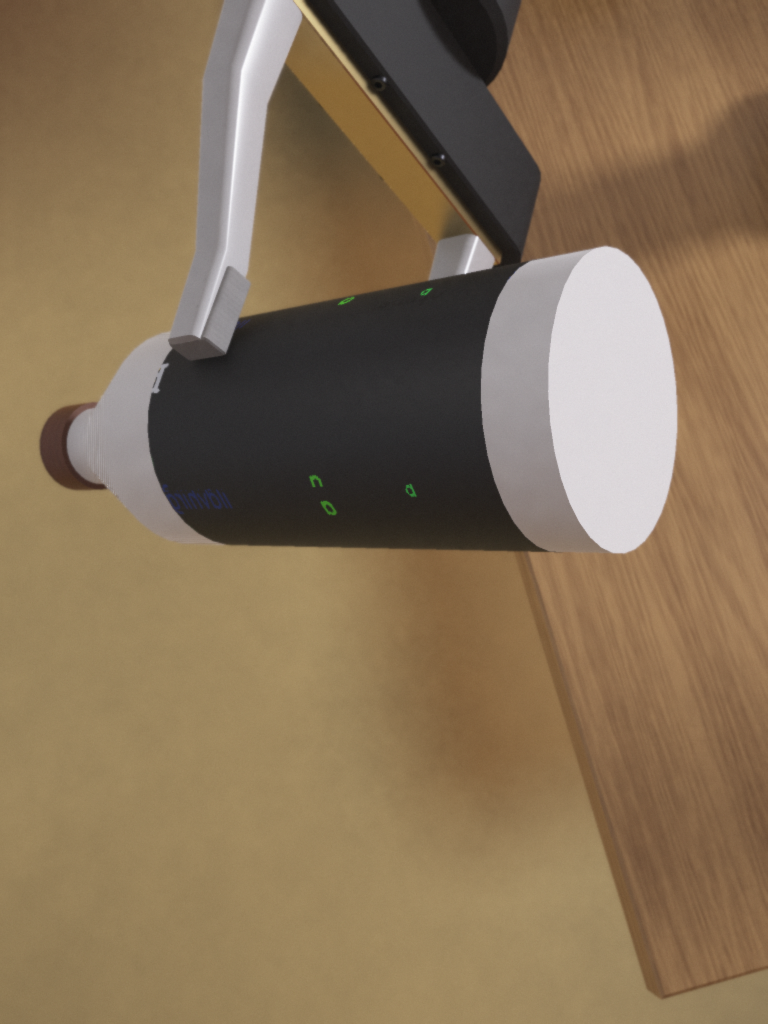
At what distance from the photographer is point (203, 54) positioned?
1.723 metres

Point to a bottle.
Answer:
[401,419]

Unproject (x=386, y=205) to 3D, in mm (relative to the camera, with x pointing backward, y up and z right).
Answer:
(-1629, 533, 4)

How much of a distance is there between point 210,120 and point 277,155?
4.974 ft

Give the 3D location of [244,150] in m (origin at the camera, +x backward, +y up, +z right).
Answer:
(-0.244, 0.094, -0.036)

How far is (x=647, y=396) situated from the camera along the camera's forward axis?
215mm

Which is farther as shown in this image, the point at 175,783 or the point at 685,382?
the point at 175,783

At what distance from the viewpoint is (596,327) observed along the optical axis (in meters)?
0.194

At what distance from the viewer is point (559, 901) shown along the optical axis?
129.9 centimetres

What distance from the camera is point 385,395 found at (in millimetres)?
202

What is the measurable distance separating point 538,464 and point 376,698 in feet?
4.041

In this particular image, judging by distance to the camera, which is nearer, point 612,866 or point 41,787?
point 612,866

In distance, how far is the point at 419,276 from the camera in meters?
1.588

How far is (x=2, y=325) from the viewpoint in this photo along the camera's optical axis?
1.559 meters

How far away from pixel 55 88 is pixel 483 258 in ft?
5.422

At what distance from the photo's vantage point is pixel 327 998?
126.3 centimetres

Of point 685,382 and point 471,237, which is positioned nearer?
point 471,237

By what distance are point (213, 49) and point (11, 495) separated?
1.339 m
